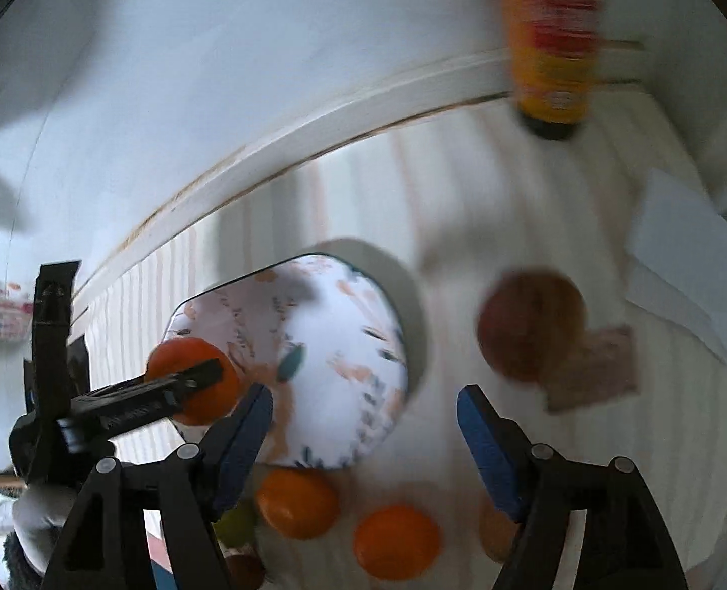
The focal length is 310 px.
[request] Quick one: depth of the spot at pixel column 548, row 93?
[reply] 14.5cm or so.
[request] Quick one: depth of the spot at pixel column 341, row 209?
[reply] 25.2cm or so.
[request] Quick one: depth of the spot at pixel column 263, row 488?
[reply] 21.1cm or so.
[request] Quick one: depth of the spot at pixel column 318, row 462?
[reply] 21.6cm or so.
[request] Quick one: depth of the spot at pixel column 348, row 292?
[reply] 21.3cm or so.
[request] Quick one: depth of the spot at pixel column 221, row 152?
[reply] 23.5cm or so.
